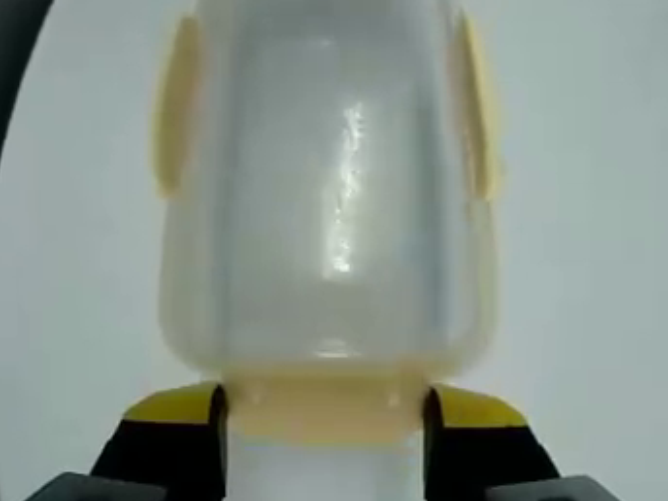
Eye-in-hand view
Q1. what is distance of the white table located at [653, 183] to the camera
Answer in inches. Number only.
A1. 8

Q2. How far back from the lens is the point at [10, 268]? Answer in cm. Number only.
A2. 19

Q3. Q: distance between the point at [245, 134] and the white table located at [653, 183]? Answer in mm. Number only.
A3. 249

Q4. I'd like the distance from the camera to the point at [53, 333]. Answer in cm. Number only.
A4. 19

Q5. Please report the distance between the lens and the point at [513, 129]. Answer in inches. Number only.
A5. 8

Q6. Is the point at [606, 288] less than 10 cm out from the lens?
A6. Nope.

